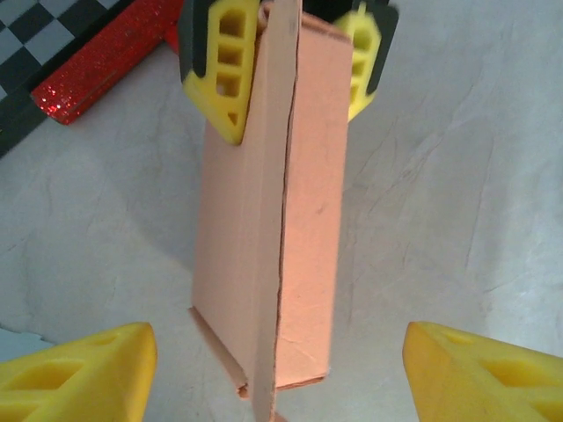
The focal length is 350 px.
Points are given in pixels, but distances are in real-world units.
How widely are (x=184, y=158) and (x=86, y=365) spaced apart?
0.243 meters

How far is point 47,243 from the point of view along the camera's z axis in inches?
11.60

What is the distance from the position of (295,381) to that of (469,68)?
0.271m

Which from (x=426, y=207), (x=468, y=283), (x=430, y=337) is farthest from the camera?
(x=426, y=207)

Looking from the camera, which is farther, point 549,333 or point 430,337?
point 549,333

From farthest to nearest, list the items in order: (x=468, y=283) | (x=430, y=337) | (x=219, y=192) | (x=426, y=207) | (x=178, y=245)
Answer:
(x=178, y=245) > (x=426, y=207) > (x=468, y=283) > (x=219, y=192) > (x=430, y=337)

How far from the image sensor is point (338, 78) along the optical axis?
0.434ft

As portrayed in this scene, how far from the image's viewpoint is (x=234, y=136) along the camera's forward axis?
158 mm

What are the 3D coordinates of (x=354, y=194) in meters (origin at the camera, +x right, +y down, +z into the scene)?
(0.058, -0.013, 0.255)

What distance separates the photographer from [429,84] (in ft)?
0.895

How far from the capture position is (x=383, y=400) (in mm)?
208

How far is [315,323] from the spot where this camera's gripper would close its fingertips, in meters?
0.039

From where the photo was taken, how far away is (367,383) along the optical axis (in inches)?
8.37

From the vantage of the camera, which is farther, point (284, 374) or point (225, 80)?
point (225, 80)

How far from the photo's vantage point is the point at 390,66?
0.286 m

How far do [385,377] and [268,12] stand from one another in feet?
0.685

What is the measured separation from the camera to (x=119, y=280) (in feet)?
0.883

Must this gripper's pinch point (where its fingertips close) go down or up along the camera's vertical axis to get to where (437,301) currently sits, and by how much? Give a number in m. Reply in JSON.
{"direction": "down", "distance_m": 0.022}

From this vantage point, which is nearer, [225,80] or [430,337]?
[430,337]

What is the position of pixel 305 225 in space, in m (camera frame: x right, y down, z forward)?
(0.011, 0.005, 0.126)

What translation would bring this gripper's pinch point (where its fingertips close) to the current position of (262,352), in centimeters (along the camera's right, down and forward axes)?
(-0.6, 1.7, 3.6)

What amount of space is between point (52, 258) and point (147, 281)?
94 mm

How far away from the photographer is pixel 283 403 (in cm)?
21.8

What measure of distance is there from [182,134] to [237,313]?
20.0 centimetres

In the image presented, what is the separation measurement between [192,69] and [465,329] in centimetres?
21.2

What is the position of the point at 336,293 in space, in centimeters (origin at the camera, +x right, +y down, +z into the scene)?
(4.1, 5.5, 23.4)

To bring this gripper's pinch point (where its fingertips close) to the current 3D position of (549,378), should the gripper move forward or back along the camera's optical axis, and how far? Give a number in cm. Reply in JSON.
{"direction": "back", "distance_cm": 2.9}
